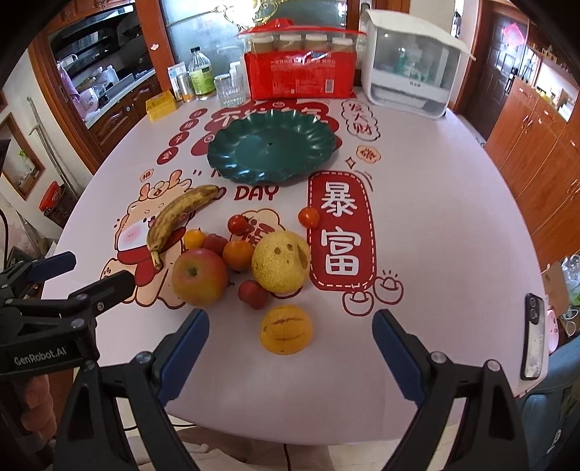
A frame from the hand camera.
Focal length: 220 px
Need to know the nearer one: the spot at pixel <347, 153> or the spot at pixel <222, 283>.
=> the spot at pixel <222, 283>
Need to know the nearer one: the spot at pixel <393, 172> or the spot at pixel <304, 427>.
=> the spot at pixel <304, 427>
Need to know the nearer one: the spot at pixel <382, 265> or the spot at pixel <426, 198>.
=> the spot at pixel <382, 265>
